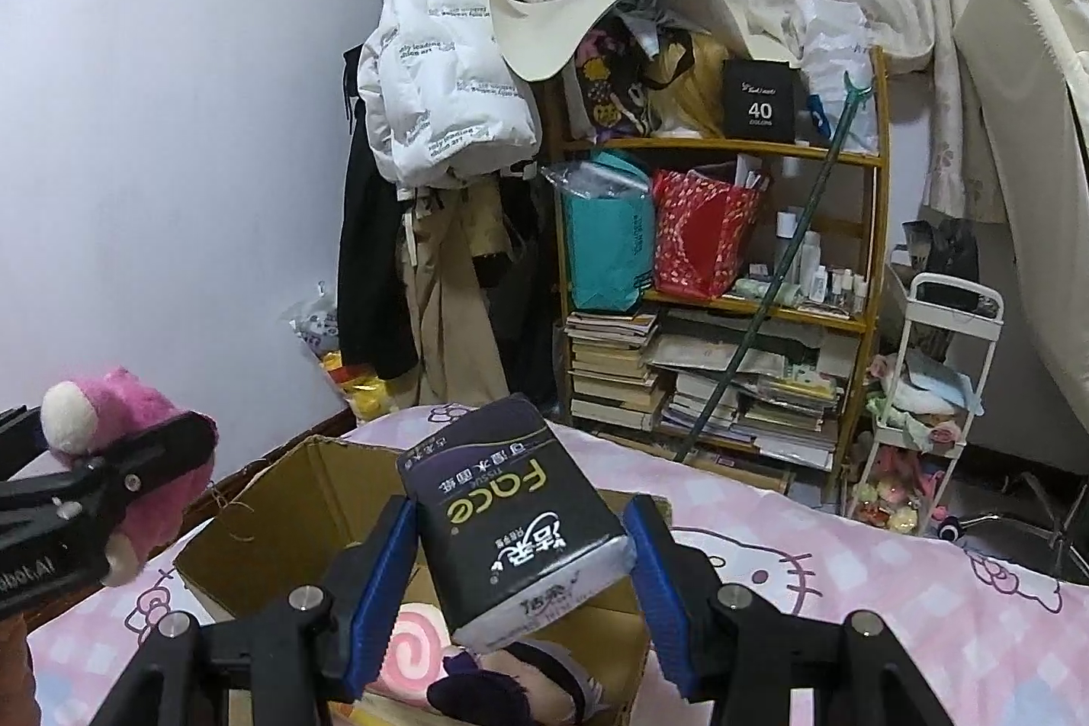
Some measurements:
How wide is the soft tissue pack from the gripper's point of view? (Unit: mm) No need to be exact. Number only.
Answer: 44
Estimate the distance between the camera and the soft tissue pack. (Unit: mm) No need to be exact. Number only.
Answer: 105
